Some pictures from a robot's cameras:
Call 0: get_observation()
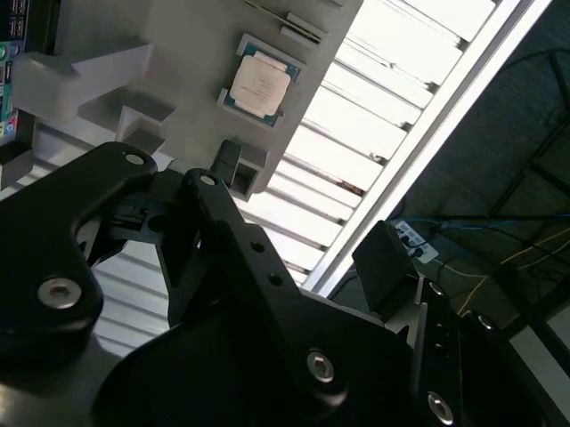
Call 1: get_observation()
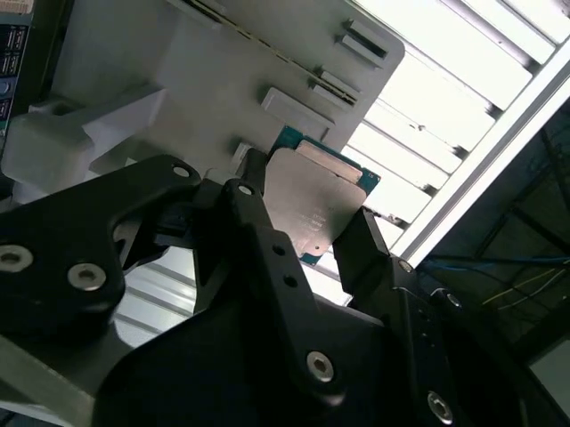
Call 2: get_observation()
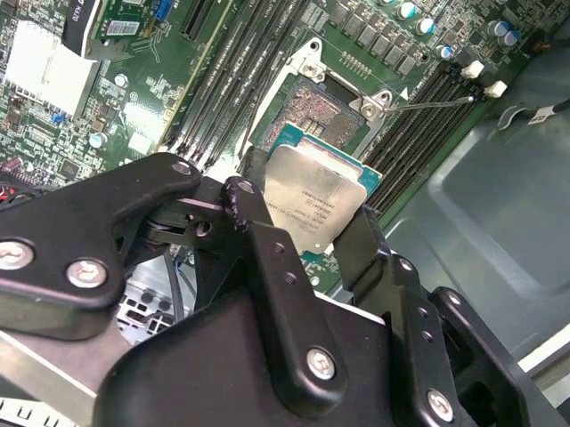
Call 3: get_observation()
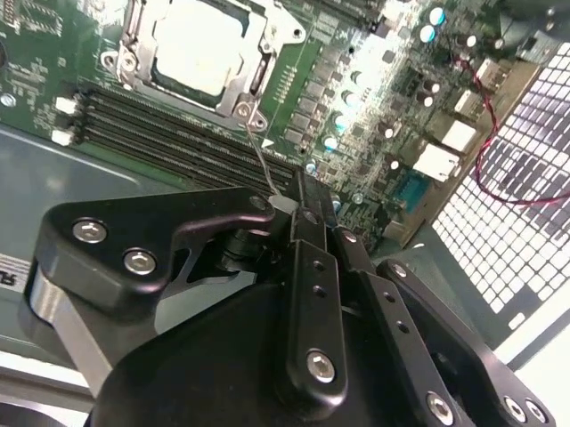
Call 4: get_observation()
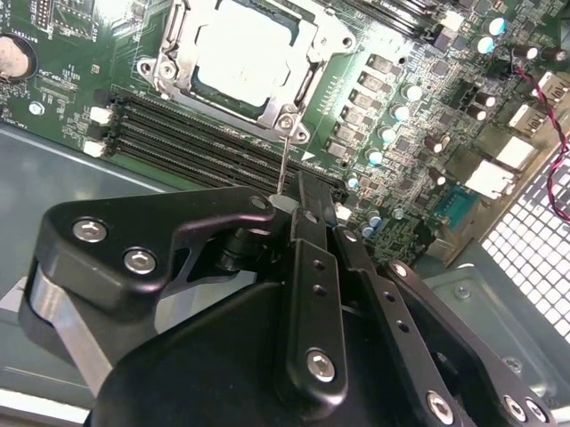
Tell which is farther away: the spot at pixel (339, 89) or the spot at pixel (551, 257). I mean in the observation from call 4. the spot at pixel (339, 89)
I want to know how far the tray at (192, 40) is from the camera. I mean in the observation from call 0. roughly 29.3 cm
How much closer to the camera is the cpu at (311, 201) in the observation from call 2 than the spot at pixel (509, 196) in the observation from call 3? 2.3 cm
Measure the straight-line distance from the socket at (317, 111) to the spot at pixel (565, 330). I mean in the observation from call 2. roughly 17.2 cm
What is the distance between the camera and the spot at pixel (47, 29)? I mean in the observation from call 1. roughly 23.8 cm
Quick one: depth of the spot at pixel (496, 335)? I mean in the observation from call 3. roughly 14.6 cm
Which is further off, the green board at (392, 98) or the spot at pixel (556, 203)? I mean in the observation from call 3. the green board at (392, 98)
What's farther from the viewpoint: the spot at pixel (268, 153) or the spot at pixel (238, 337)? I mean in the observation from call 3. the spot at pixel (268, 153)
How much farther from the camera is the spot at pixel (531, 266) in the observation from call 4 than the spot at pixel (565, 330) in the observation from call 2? 5.0 cm
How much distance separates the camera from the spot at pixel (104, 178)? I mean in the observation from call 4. roughly 21.1 cm
